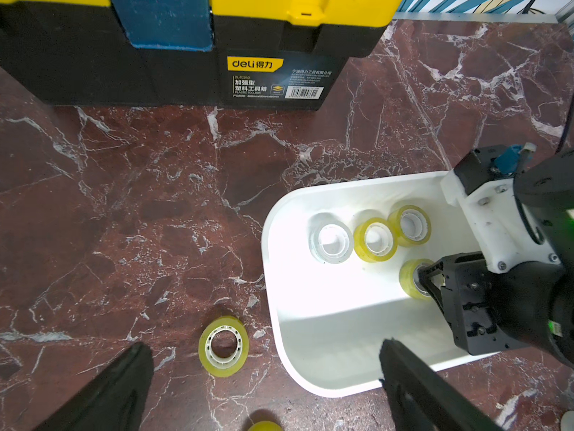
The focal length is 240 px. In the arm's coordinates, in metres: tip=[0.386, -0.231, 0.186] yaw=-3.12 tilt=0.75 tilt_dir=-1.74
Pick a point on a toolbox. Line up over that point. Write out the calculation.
Toolbox: pixel (138, 52)
Going straight down, the gripper lands at: (238, 309)
Offset right in the picture ≈ -0.099 m
Offset up in the picture ≈ 0.207 m
Picture right, in the arm's axes = (cos(yaw), sin(yaw)) = (cos(-3.12), sin(-3.12)) = (-1.000, -0.022)
Picture up, in the arm's axes = (-sin(yaw), cos(yaw)) = (0.022, -1.000)
Move = offset right × picture right + offset up × picture up = -0.099 × (-1.000, -0.022) + 0.207 × (0.022, -1.000) = (0.104, -0.205) m
Goal = tip + move = (0.386, -0.231) + (0.104, -0.205) = (0.490, -0.436) m
Length of the move = √(0.104² + (-0.205)²) = 0.230 m
Lined up before moving (within 0.02 m)? 0.230 ≥ 0.02, so no
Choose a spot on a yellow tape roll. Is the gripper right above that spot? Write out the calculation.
Yellow tape roll: pixel (221, 367)
Going straight down, the gripper lands at: (238, 309)
Offset right in the picture ≈ -0.016 m
Offset up in the picture ≈ -0.047 m
Picture right, in the arm's axes = (cos(yaw), sin(yaw)) = (cos(-3.12), sin(-3.12)) = (-1.000, -0.022)
Picture up, in the arm's axes = (-sin(yaw), cos(yaw)) = (0.022, -1.000)
Move = offset right × picture right + offset up × picture up = -0.016 × (-1.000, -0.022) + (-0.047) × (0.022, -1.000) = (0.015, 0.047) m
Goal = tip + move = (0.386, -0.231) + (0.015, 0.047) = (0.401, -0.184) m
Length of the move = √(0.015² + 0.047²) = 0.049 m
Lined up (within 0.02 m)? 0.049 ≥ 0.02, so no
